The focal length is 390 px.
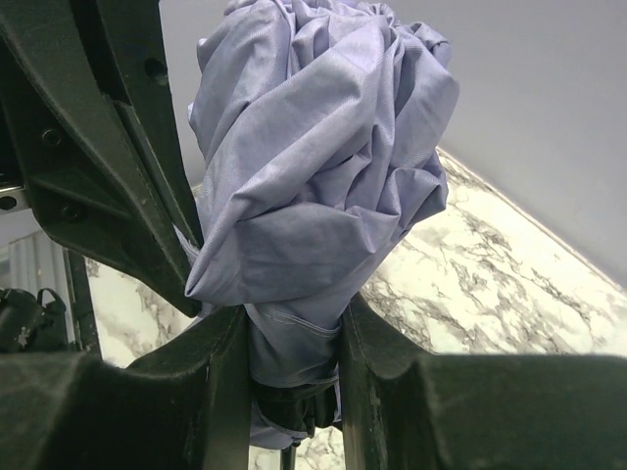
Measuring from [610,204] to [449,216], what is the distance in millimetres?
230

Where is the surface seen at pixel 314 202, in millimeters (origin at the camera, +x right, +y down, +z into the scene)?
(0, -8, 84)

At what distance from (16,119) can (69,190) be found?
0.027 meters

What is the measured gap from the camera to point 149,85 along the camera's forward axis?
0.418 feet

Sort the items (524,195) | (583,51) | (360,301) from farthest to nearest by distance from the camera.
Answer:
(524,195), (583,51), (360,301)

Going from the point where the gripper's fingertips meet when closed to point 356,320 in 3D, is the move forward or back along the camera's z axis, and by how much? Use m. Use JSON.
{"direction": "back", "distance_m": 0.048}

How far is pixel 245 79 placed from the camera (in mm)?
81

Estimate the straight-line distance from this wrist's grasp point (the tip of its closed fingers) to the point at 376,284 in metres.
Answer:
0.466

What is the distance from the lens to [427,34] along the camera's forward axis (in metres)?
0.091

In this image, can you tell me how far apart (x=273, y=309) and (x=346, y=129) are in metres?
0.046

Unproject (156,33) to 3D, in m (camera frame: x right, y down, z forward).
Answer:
(-0.054, -0.069, 0.129)

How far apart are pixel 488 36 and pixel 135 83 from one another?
631 mm

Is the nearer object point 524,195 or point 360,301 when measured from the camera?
point 360,301

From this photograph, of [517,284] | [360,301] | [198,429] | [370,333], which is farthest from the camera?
[517,284]

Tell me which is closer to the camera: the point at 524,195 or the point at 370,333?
the point at 370,333

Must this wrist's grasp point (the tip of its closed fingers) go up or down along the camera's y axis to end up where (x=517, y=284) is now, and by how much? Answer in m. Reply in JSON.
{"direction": "down", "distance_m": 0.052}

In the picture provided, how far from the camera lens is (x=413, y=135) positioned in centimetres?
8.9

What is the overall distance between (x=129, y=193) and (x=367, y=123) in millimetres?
79

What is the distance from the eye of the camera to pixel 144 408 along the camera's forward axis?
4.9 centimetres

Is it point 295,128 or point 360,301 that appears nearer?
point 295,128

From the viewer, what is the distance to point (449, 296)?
1.897ft

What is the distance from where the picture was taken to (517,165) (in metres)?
0.653

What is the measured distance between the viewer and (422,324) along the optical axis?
552 mm

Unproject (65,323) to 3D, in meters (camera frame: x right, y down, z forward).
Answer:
(-0.397, 0.137, 0.602)

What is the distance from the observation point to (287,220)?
0.267ft

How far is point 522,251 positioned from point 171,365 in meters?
0.655

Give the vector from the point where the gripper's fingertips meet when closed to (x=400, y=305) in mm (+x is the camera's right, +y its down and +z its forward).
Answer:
(131, 83, 425)
